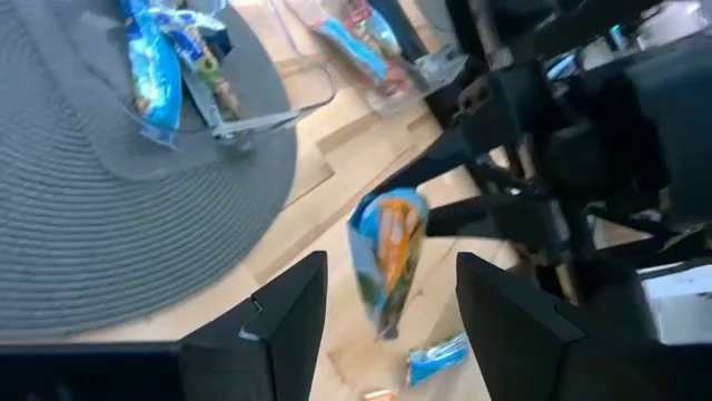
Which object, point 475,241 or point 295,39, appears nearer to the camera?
point 295,39

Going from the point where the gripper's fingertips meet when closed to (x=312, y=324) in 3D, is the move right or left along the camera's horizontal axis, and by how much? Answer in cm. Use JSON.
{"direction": "left", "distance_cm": 2.1}

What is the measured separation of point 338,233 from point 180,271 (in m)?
0.167

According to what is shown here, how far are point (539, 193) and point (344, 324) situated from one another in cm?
25.2

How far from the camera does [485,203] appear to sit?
0.170 metres

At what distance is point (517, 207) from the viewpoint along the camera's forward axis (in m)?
0.153

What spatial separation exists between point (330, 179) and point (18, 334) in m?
0.284

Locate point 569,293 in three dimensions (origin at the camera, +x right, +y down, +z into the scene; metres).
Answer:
(0.098, 0.042, 0.167)

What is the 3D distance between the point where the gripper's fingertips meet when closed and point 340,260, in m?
0.279

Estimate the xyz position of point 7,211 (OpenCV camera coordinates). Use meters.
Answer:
(-0.219, 0.005, 0.221)

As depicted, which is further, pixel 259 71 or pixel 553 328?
pixel 259 71

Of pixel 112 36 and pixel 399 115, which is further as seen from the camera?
pixel 399 115

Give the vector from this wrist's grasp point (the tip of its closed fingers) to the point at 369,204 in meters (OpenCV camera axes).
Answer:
(-0.005, -0.019, 0.046)

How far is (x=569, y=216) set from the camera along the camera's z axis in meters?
0.156

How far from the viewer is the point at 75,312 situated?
227mm

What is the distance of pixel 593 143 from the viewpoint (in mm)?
141

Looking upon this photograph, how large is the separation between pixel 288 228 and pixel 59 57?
224mm

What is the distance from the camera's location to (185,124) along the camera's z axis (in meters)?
0.316

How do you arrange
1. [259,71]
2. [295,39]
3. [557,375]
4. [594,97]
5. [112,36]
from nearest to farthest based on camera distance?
1. [557,375]
2. [594,97]
3. [112,36]
4. [259,71]
5. [295,39]

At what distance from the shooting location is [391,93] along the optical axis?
0.535m

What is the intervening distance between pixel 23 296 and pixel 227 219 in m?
0.139

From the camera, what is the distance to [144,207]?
0.273 metres

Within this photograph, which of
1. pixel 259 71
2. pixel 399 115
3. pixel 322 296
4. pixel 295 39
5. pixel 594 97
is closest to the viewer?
pixel 322 296

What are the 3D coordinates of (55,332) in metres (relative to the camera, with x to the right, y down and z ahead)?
(-0.186, 0.079, 0.218)

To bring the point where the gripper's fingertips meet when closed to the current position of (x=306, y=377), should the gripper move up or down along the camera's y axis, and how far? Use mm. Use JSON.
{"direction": "down", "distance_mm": 21}

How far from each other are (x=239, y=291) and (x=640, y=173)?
28.0 cm

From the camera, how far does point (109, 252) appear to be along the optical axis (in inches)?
9.83
